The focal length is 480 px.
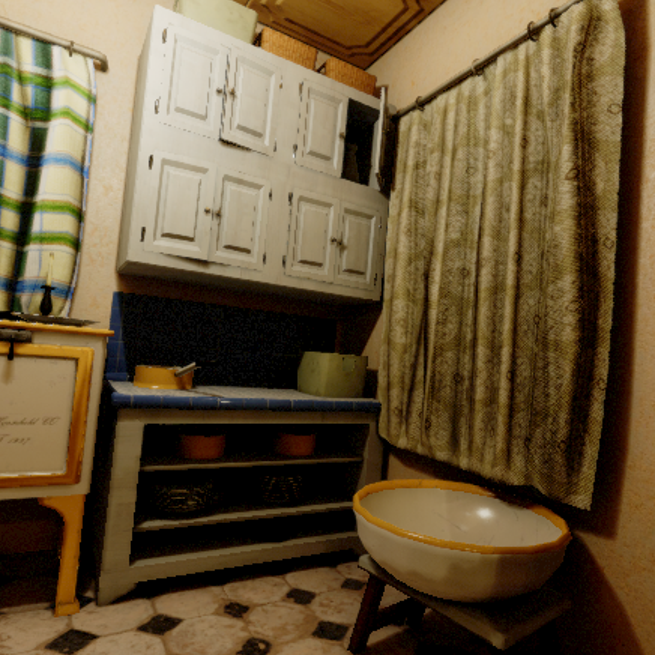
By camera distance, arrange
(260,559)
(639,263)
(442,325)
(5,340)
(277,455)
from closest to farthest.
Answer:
(639,263)
(5,340)
(442,325)
(260,559)
(277,455)

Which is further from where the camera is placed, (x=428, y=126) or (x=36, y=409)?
(x=428, y=126)

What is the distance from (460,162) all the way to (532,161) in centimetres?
37

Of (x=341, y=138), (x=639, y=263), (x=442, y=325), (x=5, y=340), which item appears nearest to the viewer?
(x=639, y=263)

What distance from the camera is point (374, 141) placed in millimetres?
2806

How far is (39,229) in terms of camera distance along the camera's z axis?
7.38 ft

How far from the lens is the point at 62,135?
2.28 m

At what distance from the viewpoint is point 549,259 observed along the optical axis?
1589 millimetres

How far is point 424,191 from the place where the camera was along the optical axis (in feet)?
7.81

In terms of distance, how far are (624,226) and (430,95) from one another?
1.21 meters

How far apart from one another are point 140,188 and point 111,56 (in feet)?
2.98

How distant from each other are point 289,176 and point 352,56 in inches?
47.6

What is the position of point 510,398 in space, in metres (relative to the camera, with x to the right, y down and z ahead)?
(0.68, 0.26, 1.73)

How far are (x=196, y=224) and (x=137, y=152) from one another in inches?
15.0

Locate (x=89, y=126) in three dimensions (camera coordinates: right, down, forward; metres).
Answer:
(-1.13, -0.96, 2.39)

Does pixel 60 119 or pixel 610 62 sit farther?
pixel 60 119

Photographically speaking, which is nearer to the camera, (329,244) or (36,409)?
(36,409)

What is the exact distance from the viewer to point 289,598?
6.62 feet

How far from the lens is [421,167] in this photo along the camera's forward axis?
2391mm

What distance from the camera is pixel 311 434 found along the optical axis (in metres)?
2.44

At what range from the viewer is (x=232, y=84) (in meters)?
2.26

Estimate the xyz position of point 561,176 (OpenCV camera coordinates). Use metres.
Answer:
(0.78, -0.50, 1.56)

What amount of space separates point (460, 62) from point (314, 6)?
3.00ft
